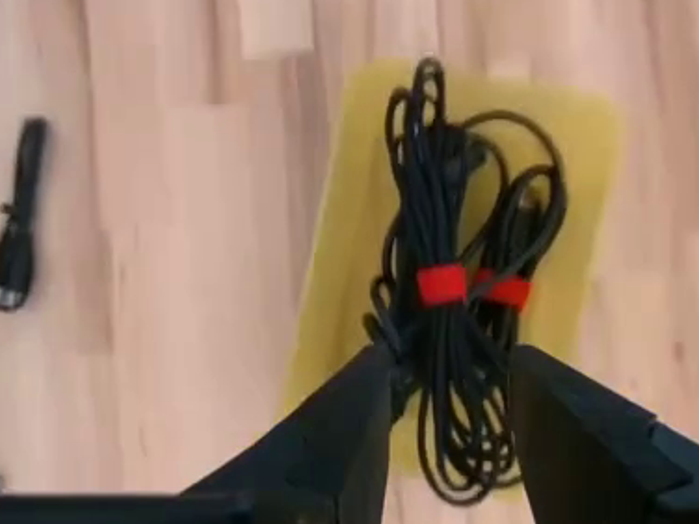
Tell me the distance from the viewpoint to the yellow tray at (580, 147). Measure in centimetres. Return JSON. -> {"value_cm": 32.7}
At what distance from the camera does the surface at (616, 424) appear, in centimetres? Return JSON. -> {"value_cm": 7.1}
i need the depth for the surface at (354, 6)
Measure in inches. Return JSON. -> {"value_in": 13.7}
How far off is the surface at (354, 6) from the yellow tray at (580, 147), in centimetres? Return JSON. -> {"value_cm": 15.2}
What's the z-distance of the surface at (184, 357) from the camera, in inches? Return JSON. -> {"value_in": 14.2}
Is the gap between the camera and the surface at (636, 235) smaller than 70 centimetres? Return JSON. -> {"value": true}
